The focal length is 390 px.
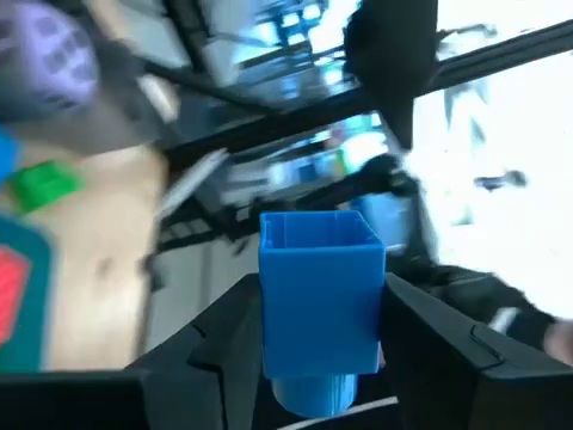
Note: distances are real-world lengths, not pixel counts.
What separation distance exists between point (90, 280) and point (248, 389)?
411 mm

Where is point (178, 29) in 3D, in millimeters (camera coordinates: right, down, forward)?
(-231, -395, 820)

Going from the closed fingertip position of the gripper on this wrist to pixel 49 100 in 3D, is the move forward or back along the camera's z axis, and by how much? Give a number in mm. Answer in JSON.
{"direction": "forward", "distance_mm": 238}

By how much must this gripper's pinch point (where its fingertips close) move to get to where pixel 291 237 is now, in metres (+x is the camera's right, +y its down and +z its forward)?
(-0.007, -0.013, 0.013)

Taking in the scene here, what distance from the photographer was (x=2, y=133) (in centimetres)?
32.9

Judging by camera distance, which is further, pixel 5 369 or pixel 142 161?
pixel 142 161

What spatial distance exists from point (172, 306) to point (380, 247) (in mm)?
2187

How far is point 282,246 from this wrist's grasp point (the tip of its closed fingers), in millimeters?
20

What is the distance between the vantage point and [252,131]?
650 millimetres

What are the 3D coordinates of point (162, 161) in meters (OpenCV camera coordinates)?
(-0.217, -0.093, 0.674)

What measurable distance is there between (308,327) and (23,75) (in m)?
0.350

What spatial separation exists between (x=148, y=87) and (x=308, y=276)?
26.28 inches

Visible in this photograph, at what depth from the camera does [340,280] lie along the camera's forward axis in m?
0.095

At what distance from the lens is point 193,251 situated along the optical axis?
2563 mm

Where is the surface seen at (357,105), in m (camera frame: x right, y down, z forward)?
(0.114, -0.176, 0.626)

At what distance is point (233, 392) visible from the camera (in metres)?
0.068

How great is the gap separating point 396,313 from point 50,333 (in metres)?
0.380

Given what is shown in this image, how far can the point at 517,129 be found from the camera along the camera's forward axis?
3.185 meters

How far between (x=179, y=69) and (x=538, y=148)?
3.310 meters

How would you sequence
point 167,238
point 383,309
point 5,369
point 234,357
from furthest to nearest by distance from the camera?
1. point 167,238
2. point 5,369
3. point 383,309
4. point 234,357

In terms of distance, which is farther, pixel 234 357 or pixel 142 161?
pixel 142 161

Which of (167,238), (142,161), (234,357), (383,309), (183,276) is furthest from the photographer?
(183,276)

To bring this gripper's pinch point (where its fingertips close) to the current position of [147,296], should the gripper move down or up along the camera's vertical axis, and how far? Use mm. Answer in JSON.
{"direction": "down", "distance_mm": 94}

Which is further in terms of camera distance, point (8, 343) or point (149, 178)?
point (149, 178)

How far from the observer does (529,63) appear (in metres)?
0.596

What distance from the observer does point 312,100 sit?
2.064 feet

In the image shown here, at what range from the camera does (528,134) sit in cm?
312.6
